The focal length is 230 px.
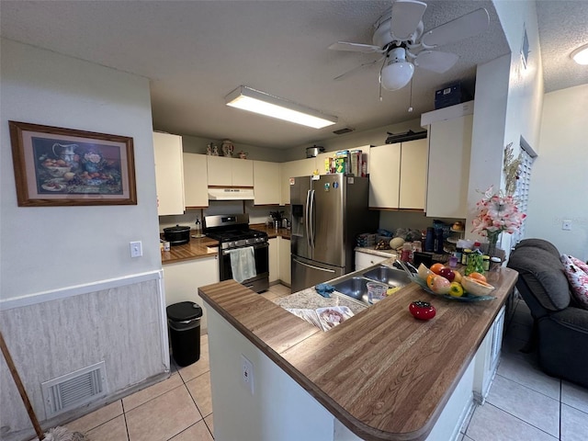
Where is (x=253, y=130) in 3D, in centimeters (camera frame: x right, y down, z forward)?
(-55, -123, 313)

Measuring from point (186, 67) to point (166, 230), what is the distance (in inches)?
76.6

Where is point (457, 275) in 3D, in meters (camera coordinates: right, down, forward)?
(0.86, 0.29, 1.21)

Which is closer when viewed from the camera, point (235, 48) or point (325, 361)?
point (325, 361)

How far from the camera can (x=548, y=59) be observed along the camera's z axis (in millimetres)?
2477

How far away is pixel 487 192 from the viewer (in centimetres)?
155

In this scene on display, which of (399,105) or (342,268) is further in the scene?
(342,268)

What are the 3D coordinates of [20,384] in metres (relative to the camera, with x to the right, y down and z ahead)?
(-1.61, 0.97, 1.36)

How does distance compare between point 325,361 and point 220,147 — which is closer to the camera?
point 325,361

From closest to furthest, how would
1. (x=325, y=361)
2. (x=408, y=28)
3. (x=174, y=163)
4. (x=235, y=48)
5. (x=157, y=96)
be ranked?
1. (x=325, y=361)
2. (x=408, y=28)
3. (x=235, y=48)
4. (x=157, y=96)
5. (x=174, y=163)

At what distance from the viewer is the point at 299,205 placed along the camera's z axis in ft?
10.7

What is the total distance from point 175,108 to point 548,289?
363 centimetres

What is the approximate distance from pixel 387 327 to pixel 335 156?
252 cm

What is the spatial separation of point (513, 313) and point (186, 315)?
383cm

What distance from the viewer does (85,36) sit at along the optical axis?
1.29 m

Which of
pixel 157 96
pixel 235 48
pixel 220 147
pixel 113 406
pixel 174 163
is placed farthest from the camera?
pixel 220 147

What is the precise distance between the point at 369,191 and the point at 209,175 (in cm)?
222

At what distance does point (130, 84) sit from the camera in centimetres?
169

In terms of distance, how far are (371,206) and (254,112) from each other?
1811 mm

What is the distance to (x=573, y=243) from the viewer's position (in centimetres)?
299

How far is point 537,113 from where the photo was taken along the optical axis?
2.79 m

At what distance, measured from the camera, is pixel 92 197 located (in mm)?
1597

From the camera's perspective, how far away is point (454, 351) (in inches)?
29.9
